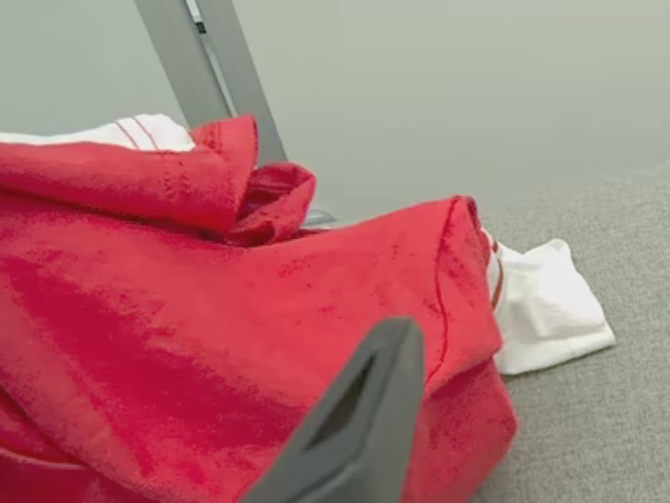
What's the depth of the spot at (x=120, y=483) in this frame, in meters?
0.207 m

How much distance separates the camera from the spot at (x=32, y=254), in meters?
0.231 m

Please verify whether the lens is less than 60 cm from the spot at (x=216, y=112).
no

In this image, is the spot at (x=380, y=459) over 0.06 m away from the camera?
yes

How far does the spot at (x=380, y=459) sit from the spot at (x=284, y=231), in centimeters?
19.8 cm

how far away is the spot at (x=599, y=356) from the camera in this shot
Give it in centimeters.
28.9 cm

